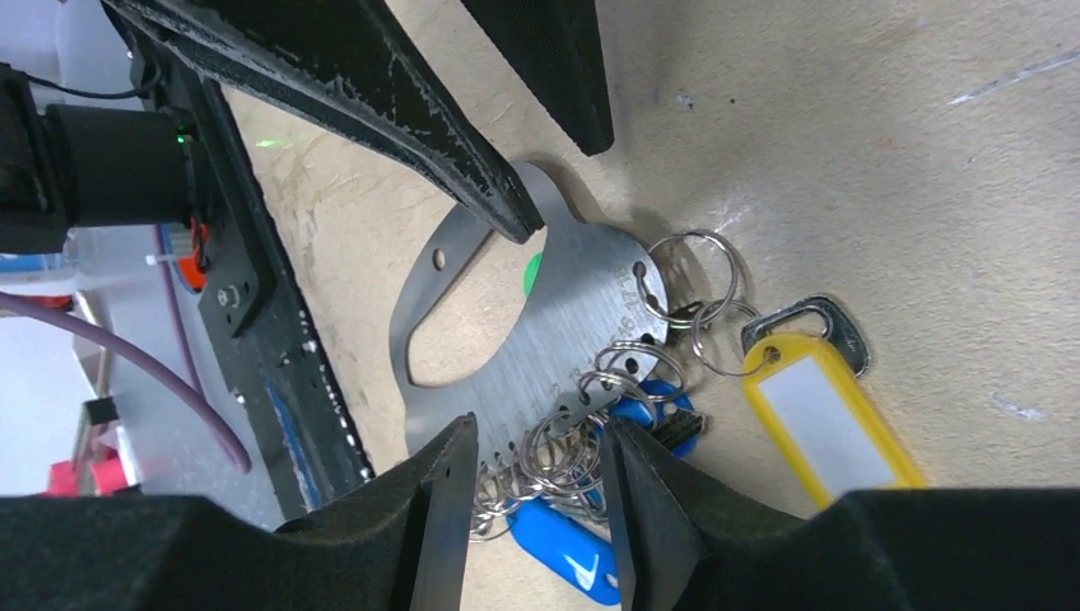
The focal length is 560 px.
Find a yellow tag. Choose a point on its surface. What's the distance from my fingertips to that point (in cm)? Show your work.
Where the fingertips would meet: at (543, 411), depth: about 14.8 cm
Yellow tag: at (834, 438), depth: about 11.7 cm
Forward = object depth - fingertip depth = 11.7 - 14.8 = -3.1 cm
Right of the fingertips: about 6.3 cm
Down from the fingertips: about 0.1 cm
Total distance = sqrt(forward^2 + right^2 + down^2) = sqrt((-3.1)^2 + 6.3^2 + 0.1^2) = 7.0 cm
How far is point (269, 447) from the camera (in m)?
0.330
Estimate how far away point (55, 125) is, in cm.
27.0
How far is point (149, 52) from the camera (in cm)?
34.0
